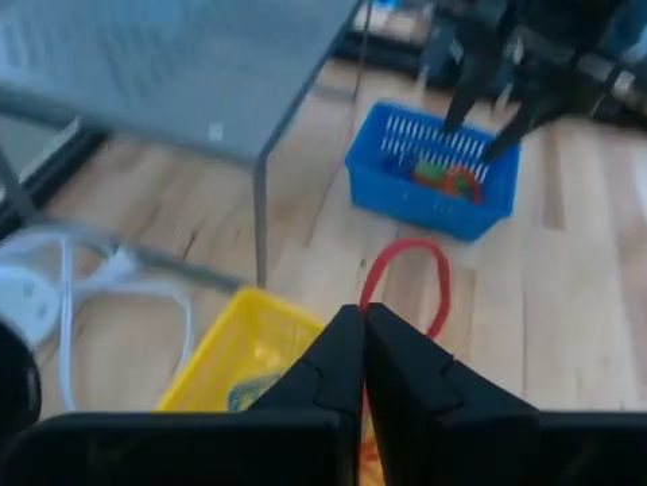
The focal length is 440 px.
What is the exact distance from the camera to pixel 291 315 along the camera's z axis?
297 millimetres

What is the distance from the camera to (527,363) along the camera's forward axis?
1.147ft

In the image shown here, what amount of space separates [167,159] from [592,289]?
43.5cm

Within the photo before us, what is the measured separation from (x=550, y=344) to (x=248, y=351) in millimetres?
249

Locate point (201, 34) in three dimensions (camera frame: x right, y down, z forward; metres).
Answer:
(-0.090, -0.154, 0.322)

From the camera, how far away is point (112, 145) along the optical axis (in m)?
0.46

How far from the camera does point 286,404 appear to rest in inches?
2.33

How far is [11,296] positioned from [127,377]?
0.10m

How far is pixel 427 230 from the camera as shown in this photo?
1.402ft

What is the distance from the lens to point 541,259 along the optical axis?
417mm

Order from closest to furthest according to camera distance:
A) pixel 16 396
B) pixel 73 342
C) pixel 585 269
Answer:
pixel 16 396 → pixel 73 342 → pixel 585 269

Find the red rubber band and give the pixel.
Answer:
(409, 276)

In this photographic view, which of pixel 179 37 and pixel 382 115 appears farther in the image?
pixel 382 115

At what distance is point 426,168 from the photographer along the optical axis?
17.01 inches

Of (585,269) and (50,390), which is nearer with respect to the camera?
(50,390)

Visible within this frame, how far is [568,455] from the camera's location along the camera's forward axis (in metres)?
0.04

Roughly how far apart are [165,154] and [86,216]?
10.5cm

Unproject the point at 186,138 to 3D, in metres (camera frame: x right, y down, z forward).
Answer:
(-0.078, -0.060, 0.251)
